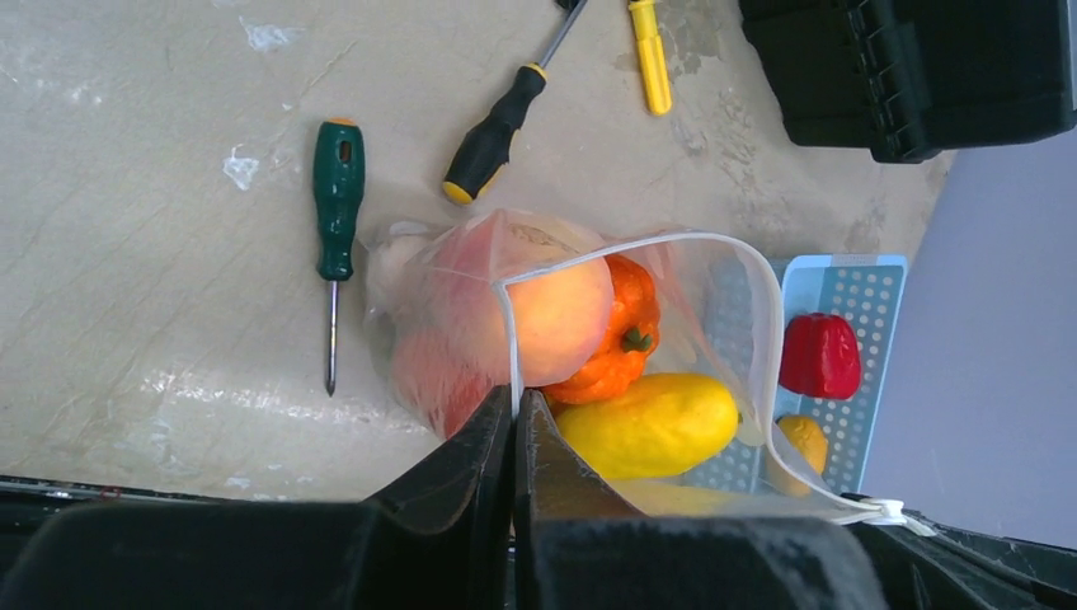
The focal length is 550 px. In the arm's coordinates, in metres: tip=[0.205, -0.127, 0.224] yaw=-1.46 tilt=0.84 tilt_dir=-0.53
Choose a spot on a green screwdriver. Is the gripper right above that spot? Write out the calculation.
Green screwdriver: at (338, 149)
Going straight down, the gripper lands at: (329, 287)
Offset right in the picture: about 0.003 m
Offset up in the picture: about 0.076 m
Picture right, in the arm's axes = (cos(yaw), sin(yaw)) = (cos(-1.46), sin(-1.46)) = (0.111, -0.994)
Picture up, in the arm's axes = (-sin(yaw), cos(yaw)) = (0.994, 0.111)
Move = offset right * picture right + offset up * picture up = 0.003 * (0.111, -0.994) + 0.076 * (0.994, 0.111) = (0.076, 0.005) m
Target = tip + move = (0.205, -0.127) + (0.076, 0.005) = (0.281, -0.122) m
Distance to move = sqrt(0.076^2 + 0.005^2) = 0.076 m
Lined up (within 0.02 m)? 0.076 >= 0.02, so no
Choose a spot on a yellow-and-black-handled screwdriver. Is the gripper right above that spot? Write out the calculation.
Yellow-and-black-handled screwdriver: at (480, 159)
Going straight down, the gripper lands at: (329, 287)
Offset right in the picture: about 0.086 m
Offset up in the picture: about 0.075 m
Picture right, in the arm's axes = (cos(yaw), sin(yaw)) = (cos(-1.46), sin(-1.46)) = (0.111, -0.994)
Picture up, in the arm's axes = (-sin(yaw), cos(yaw)) = (0.994, 0.111)
Move = offset right * picture right + offset up * picture up = 0.086 * (0.111, -0.994) + 0.075 * (0.994, 0.111) = (0.084, -0.077) m
Target = tip + move = (0.205, -0.127) + (0.084, -0.077) = (0.289, -0.204) m
Distance to move = sqrt(0.084^2 + (-0.077)^2) = 0.114 m
Lined up (within 0.02 m)? 0.114 >= 0.02, so no
